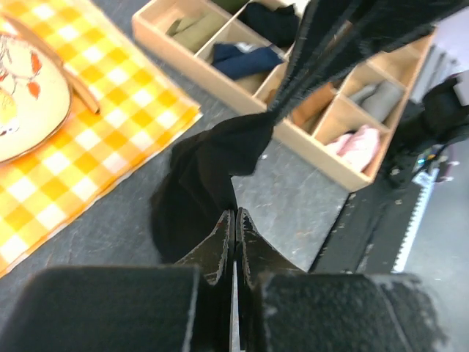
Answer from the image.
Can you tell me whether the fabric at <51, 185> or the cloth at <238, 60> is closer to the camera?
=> the fabric
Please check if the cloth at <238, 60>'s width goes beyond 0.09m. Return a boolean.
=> false
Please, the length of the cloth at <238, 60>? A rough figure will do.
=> 0.11m
